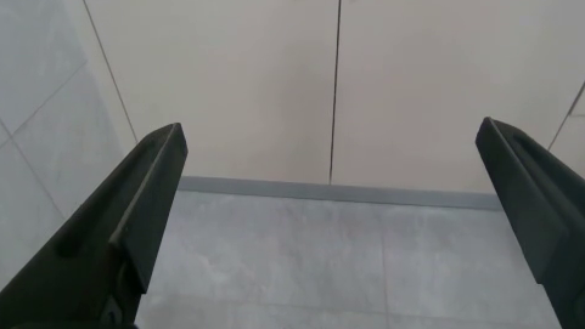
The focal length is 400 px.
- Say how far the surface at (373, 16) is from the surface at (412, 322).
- 579 millimetres
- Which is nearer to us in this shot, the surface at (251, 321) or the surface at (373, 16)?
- the surface at (373, 16)
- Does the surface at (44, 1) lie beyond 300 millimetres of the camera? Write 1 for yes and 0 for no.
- 1
